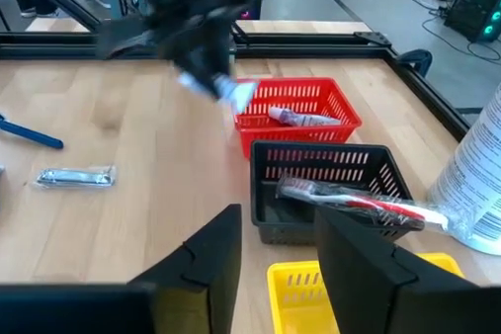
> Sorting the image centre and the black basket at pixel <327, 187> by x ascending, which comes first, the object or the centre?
The centre
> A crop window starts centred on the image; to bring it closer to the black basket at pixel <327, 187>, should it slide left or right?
Right
